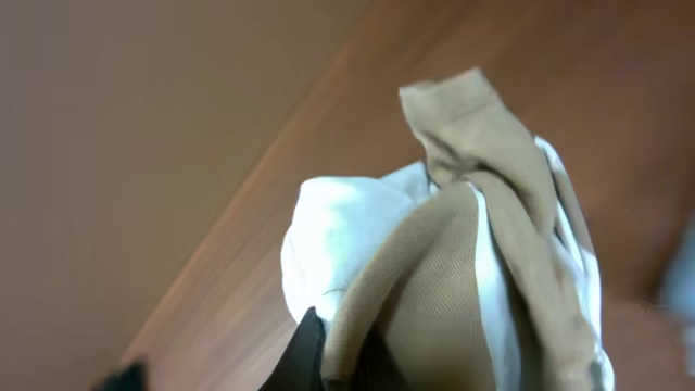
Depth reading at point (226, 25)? 37.4 cm.
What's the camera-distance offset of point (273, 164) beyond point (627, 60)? 27.1 cm.
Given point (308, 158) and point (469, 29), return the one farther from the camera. Point (308, 158).
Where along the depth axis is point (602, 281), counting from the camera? 22.5 cm.
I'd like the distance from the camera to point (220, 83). 41.8 cm.
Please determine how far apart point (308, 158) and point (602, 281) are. 32.9 cm.
